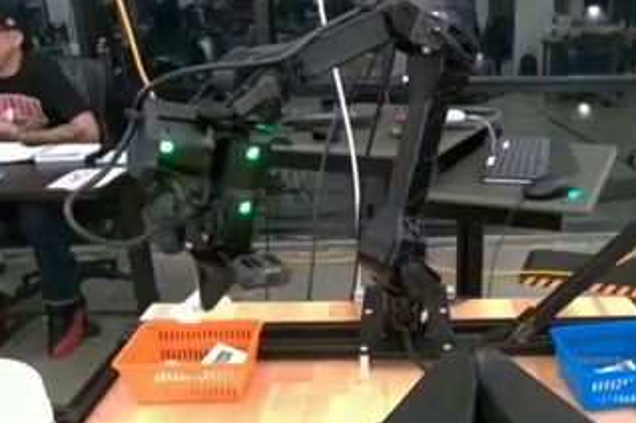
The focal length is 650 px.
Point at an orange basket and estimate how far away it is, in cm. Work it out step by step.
Pixel: (158, 366)
Edges: (114, 362), (256, 362)
Size in the image = 256 − 114 = 142 px
True size ≈ 15.9 cm
Depth = focal length × true size / size in the image = 650 × 15.9 / 142 = 72.8 cm
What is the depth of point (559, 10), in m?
3.308
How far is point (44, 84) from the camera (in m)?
2.267
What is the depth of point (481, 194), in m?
1.277
